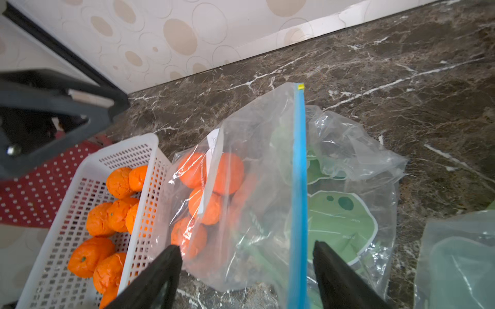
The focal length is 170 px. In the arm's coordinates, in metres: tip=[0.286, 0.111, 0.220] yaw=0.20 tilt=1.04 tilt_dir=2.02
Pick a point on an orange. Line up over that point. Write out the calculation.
Orange: pixel (97, 248)
Spot straight below the gripper: (300, 258)
Offset right in the image ≈ -0.393 m
Offset up in the image ≈ 0.014 m
Image right, in the arm's axes = (cos(yaw), sin(yaw)) = (cos(0.20), sin(0.20)) = (0.980, 0.199)
Image up, in the arm's axes = (-sin(yaw), cos(yaw)) = (-0.199, 0.980)
Move = offset right × image right + offset up × image up = -0.393 × (0.980, 0.199) + 0.014 × (-0.199, 0.980) = (-0.388, -0.064) m
New position = tip + move = (0.286, 0.111) + (-0.388, -0.064) = (-0.102, 0.047) m
Distance to move = √((-0.388)² + (-0.064)²) = 0.393 m
Lined up before moving (within 0.02 m)? 0.393 ≥ 0.02, so no
